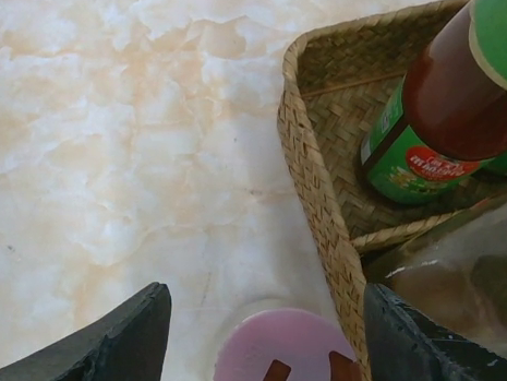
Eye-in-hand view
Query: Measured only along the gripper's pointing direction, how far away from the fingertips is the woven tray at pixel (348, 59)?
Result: About 15.6cm.
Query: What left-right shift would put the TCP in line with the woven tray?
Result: Right 4.5cm.
